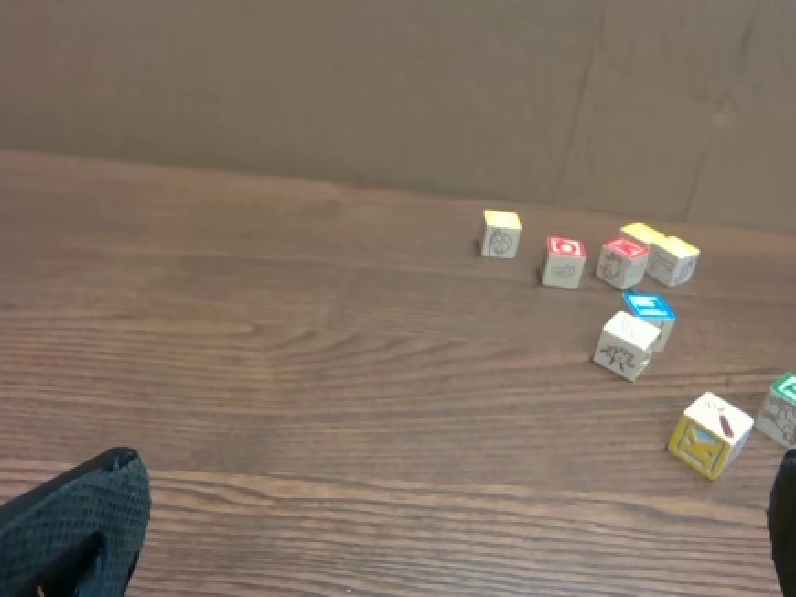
With respect to the gripper tips, the lateral displacement of the pale block located at (564, 264) is 91 millimetres right.
With respect to the gripper tips, the lateral displacement of the cream hammer-marked cube located at (628, 336) is 116 millimetres right.
Along the gripper's pointing direction, the cream hammer-marked cube located at (628, 336) lies ahead of the fingertips by 258 millimetres.
Along where the gripper points, the separation between its tips and the pale block located at (564, 264) is 359 millimetres.
